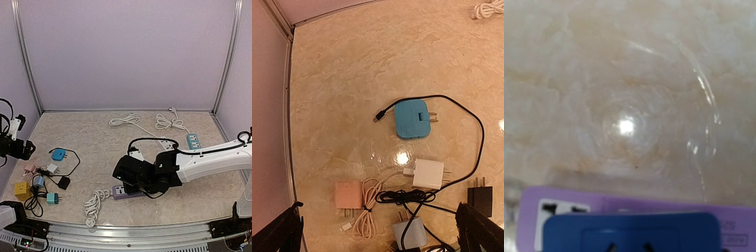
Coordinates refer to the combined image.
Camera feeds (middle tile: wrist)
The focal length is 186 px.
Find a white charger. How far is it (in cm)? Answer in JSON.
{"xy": [428, 174], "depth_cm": 25.4}
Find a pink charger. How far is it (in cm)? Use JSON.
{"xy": [347, 195], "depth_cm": 26.0}
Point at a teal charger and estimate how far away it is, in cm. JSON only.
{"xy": [411, 119], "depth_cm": 29.7}
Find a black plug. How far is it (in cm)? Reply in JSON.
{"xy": [479, 195], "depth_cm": 23.4}
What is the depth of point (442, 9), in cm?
40.2
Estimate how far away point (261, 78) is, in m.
0.34
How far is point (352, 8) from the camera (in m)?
0.45
